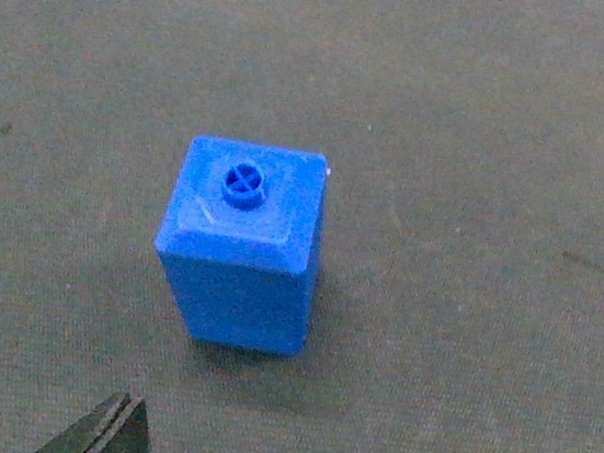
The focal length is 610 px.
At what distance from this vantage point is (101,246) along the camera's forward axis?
10.26 inches

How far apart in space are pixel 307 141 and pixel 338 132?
17 millimetres

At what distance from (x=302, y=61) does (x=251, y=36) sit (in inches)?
1.32

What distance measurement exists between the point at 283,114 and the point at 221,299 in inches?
5.34

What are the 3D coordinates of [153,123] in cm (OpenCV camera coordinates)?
(-7.1, -5.0, 30.2)

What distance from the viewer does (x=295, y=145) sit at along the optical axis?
0.970ft

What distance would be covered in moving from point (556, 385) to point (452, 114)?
148mm

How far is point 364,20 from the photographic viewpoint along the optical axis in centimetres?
35.5

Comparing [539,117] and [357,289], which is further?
[539,117]

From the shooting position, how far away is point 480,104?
1.039 ft

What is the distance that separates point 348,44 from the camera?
34.1cm

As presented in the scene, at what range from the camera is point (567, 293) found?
251mm

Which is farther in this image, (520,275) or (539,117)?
(539,117)

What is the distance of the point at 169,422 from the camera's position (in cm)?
21.9

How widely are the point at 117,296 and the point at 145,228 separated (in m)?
0.03

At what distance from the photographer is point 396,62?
0.33 meters

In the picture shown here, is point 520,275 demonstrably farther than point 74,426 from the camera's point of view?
Yes

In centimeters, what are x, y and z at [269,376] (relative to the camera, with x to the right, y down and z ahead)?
(-1.2, 5.7, 22.8)

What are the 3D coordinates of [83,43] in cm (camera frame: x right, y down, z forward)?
(-11.4, -9.6, 33.5)

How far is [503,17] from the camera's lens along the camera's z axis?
0.36m

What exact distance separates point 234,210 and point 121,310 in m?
0.09

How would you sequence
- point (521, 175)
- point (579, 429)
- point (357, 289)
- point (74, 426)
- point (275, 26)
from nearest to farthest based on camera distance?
point (74, 426) < point (579, 429) < point (357, 289) < point (521, 175) < point (275, 26)

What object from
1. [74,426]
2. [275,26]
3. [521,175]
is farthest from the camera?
[275,26]
